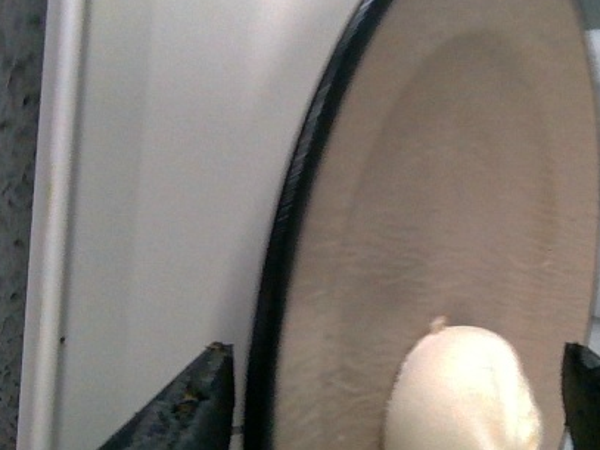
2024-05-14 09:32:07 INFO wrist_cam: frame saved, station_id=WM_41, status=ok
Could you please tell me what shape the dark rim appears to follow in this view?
An elongated oval curve
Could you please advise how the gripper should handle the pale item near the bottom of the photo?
Please grip it gently and evenly, as it may be soft and could be squashed.
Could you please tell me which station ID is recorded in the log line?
The station ID recorded is WM_41.
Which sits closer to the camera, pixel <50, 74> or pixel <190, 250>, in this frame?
Pixel <50, 74>
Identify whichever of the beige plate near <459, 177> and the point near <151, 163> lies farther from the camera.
The beige plate
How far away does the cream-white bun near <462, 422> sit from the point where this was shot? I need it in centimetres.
Approximately 15.7 centimetres
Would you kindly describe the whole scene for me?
A dark-rimmed, beige-brown dish stands out in a close, slightly blurry view, with a rounded cream-white item at the bottom. To the left are a smooth pale surface with a raised edge and a strip of dark speckled surface. Dark gripper fingers show at the lower left and right edges.
